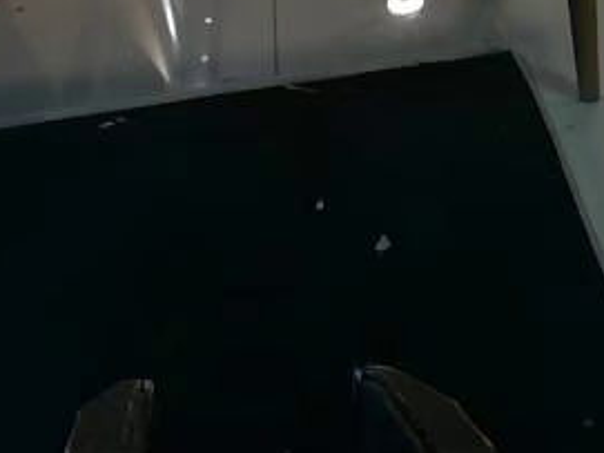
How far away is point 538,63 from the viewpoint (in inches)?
53.90

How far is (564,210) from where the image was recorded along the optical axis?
3.759 ft

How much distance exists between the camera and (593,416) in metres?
0.934

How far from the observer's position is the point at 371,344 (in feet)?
3.349

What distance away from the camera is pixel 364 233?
1154 millimetres
